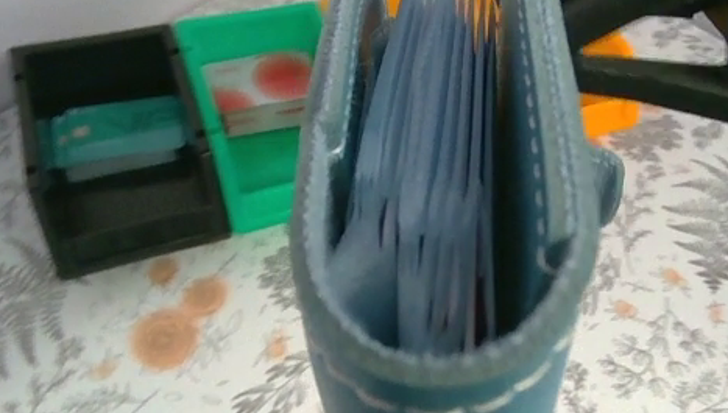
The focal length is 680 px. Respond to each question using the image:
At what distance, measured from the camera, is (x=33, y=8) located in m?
0.56

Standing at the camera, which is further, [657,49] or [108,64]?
[657,49]

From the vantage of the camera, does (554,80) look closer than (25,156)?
Yes

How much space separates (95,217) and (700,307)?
1.597 ft

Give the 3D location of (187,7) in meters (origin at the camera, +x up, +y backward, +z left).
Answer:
(0.196, -0.686, 0.171)

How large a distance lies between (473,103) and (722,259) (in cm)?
57.3

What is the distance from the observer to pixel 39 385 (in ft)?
1.52

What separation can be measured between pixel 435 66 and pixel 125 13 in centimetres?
63.2

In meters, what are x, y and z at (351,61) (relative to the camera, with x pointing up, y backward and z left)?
(0.013, -0.063, 0.001)

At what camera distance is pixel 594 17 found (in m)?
0.18

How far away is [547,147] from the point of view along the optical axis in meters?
0.05

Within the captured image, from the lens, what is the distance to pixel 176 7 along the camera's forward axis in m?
0.68

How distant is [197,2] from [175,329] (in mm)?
354

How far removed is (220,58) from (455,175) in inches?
22.11

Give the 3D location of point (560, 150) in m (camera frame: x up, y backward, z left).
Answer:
(0.004, -0.049, -0.015)

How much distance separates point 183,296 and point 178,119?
156 millimetres

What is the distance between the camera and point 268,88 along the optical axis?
57.9cm

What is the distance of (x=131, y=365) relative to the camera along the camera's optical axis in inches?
18.61

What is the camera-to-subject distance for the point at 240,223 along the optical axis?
1.659 ft

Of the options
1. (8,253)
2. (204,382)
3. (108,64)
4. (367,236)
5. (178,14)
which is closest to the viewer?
(367,236)

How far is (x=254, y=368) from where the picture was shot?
47.5 cm

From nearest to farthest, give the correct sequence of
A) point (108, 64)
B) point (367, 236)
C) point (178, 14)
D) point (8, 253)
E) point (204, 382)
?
point (367, 236) → point (204, 382) → point (8, 253) → point (108, 64) → point (178, 14)

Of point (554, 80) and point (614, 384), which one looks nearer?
point (554, 80)
